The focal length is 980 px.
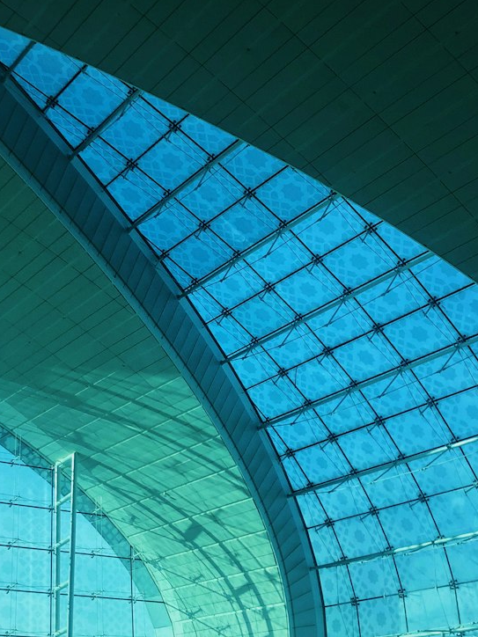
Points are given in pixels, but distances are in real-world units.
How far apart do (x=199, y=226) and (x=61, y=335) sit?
594 cm

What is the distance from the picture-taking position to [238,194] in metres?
27.1

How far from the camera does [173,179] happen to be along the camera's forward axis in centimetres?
2697

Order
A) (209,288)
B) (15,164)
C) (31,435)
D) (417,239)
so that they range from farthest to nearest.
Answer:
(31,435) → (209,288) → (15,164) → (417,239)

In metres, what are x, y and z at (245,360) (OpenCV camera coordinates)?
(0.20, 1.39, 32.43)

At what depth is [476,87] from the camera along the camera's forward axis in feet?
53.2

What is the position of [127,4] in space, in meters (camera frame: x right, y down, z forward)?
(-1.86, -5.21, 16.25)

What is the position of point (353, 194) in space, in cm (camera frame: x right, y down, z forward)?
(224, -244, 1912)

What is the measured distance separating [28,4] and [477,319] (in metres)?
16.2

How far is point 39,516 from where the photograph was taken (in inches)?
1457

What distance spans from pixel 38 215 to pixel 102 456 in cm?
1297

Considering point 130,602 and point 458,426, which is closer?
point 458,426

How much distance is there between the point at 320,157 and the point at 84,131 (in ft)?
31.4

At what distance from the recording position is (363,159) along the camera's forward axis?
18307 millimetres

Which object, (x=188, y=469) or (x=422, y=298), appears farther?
(x=188, y=469)

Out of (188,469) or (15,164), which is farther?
(188,469)

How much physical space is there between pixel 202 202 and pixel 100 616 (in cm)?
1853

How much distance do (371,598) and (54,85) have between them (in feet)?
69.1

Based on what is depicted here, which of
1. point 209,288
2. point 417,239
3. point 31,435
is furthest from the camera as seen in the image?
point 31,435

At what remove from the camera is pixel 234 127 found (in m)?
18.3

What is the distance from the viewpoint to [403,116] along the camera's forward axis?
17.2 metres

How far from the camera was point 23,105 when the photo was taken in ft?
82.1

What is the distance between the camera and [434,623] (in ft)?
108
